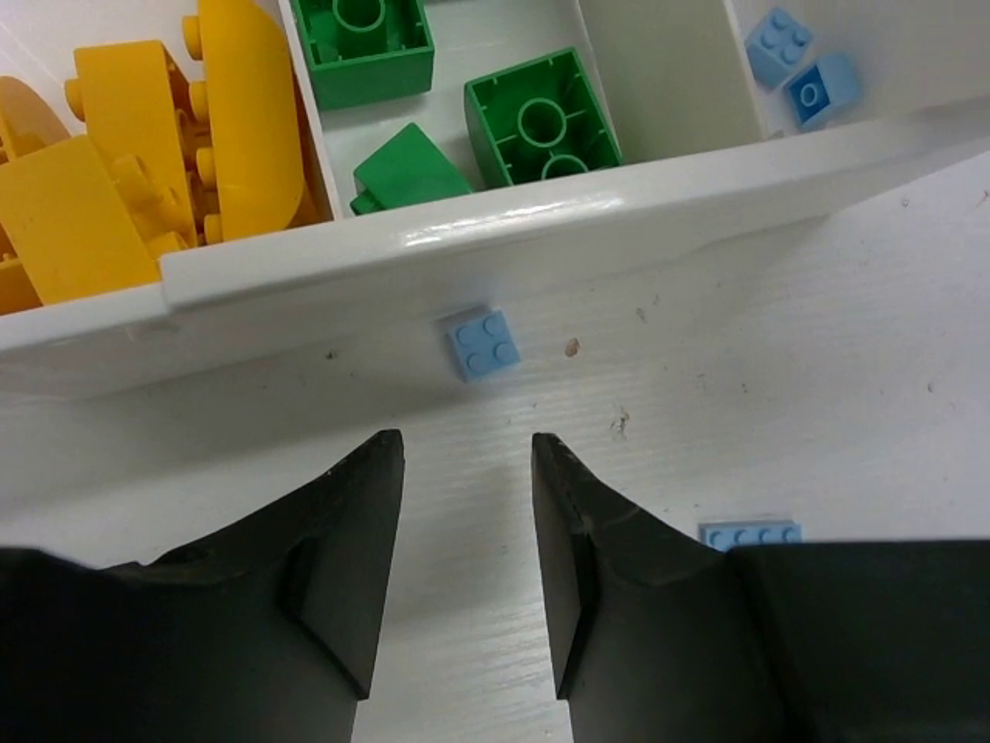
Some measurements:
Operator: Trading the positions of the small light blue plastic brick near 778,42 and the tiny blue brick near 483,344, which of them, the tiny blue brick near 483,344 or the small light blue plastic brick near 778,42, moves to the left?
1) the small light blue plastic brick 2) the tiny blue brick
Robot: 1)
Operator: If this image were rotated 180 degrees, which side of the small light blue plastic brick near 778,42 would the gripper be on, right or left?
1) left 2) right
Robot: 2)
